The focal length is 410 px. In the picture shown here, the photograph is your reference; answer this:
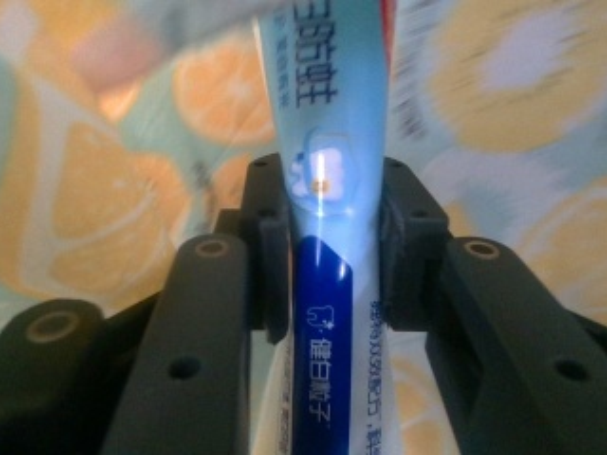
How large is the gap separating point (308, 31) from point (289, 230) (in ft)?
0.137

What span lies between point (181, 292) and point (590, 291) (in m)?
0.141

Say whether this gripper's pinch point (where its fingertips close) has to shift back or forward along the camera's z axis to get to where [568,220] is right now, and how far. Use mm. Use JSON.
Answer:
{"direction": "forward", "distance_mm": 43}

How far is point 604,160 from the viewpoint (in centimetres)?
16.0

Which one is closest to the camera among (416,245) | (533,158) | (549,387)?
(549,387)

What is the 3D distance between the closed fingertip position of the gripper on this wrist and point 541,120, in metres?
0.118

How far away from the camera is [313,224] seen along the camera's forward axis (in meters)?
0.089

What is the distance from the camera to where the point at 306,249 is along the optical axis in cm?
9.0

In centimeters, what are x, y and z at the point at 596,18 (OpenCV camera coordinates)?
(13.1, -9.4, 18.6)

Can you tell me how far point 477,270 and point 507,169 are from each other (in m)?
0.104

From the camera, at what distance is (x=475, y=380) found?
0.067 metres

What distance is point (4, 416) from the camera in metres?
0.044

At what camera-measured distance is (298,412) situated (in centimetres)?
9.1

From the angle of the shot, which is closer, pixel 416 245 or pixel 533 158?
pixel 416 245

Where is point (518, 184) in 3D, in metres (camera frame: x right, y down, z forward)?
(0.081, -0.016, 0.157)

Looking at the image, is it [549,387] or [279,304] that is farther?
[279,304]

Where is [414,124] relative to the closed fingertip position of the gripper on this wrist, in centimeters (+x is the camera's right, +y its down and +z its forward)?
(4.2, -3.7, 6.0)

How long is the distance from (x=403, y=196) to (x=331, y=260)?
0.022m

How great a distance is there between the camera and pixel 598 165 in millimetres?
159

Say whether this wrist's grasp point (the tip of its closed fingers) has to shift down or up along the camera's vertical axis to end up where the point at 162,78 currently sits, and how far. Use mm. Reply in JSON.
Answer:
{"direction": "up", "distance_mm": 61}

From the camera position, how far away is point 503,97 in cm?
17.2

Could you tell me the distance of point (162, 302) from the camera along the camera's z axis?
64mm

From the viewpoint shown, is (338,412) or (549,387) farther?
(338,412)

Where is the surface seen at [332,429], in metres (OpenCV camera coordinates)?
(0.006, 0.044, 0.090)

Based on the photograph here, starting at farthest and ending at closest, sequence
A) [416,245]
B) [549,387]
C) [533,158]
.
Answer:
[533,158] > [416,245] > [549,387]

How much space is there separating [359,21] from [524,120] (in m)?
0.115

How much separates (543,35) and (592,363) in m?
0.179
